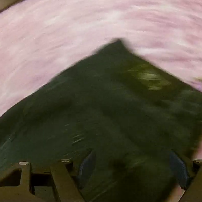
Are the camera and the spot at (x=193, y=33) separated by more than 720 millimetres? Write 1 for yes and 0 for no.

0

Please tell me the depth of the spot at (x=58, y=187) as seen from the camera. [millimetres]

71 millimetres.

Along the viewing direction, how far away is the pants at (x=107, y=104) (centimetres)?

25.0 centimetres.

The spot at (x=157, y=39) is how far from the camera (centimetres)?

32.4 centimetres.

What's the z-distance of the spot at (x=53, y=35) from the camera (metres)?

0.397 metres.

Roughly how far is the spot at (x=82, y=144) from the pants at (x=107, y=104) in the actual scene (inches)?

2.4 inches.

